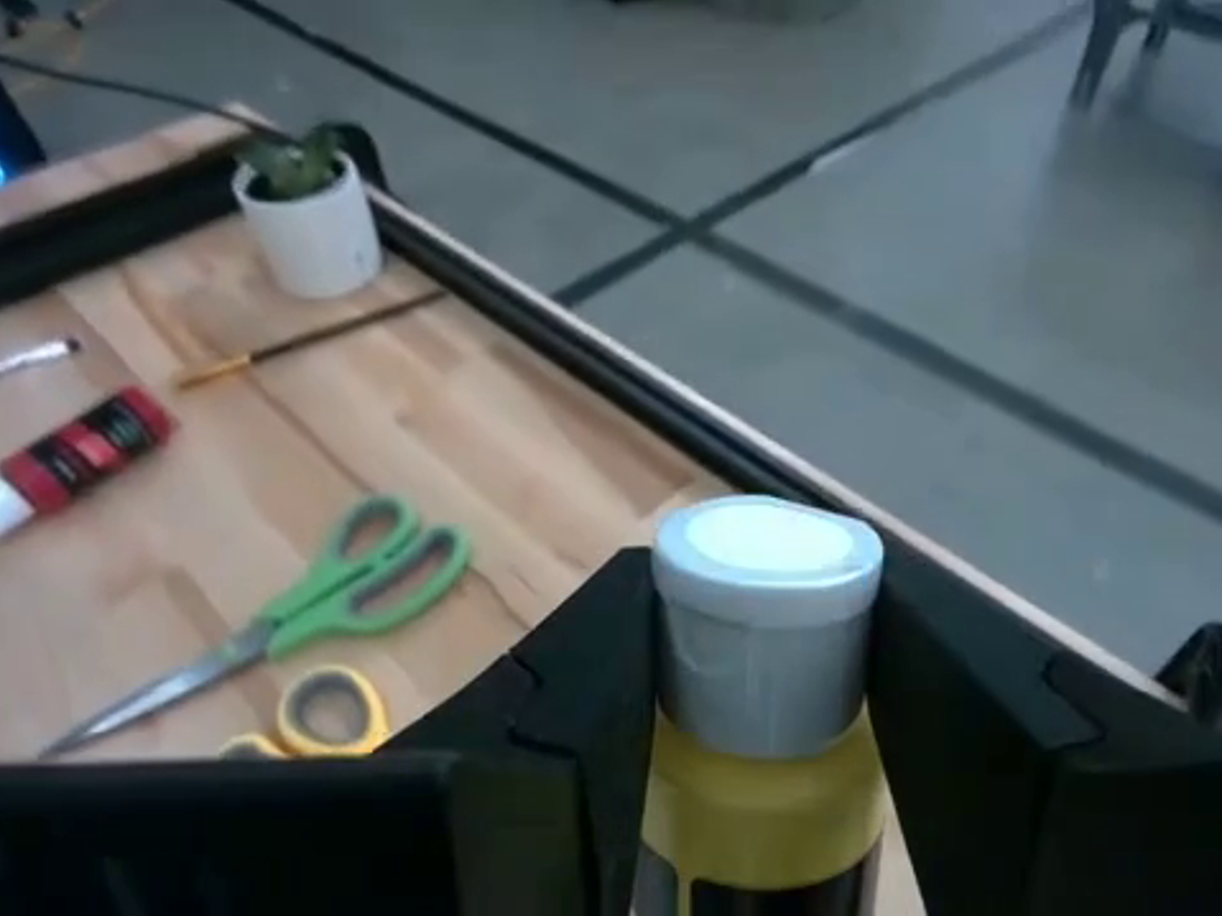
Does the white cap at 764,560 span less than 6 cm in width?
A) Yes B) No
A) Yes
With the white cap at 764,560 as the reference, is the yellow-and-black paint bottle down or up on screen?
A) up B) down
B) down
